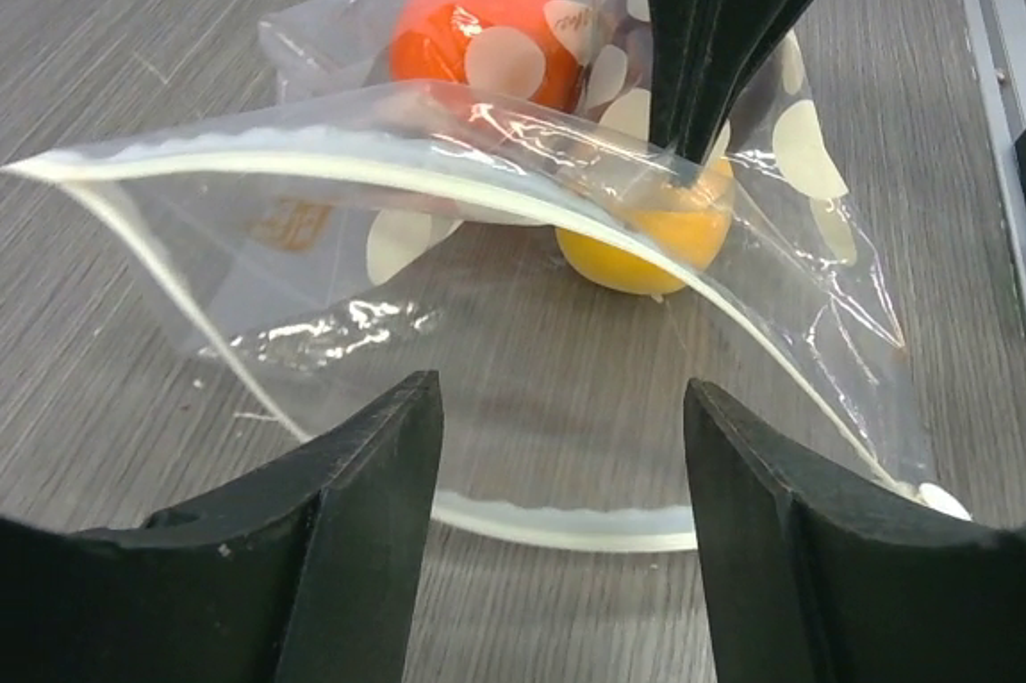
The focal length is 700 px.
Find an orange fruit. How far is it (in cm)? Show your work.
Pixel: (473, 25)
Endpoints: (400, 15), (563, 45)
Size in pixels = sqrt((563 - 400)**2 + (45 - 15)**2) = 166 px
Real size ~ 6.3 cm
Distance from the camera = focal length * real size / size in pixels = 700 * 6.3 / 166 = 26.6 cm
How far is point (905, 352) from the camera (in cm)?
26.7
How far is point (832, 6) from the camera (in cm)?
39.9
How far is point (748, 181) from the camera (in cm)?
19.4
